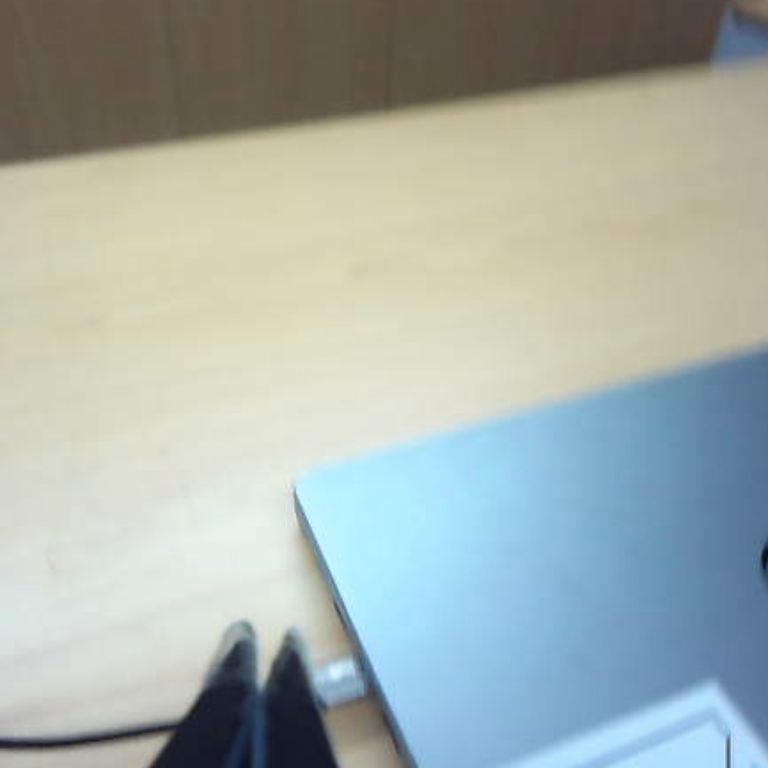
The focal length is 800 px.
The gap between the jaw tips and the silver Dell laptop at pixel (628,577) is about 230 mm.
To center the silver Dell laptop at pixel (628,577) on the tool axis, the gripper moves 111 mm right and 135 mm down.
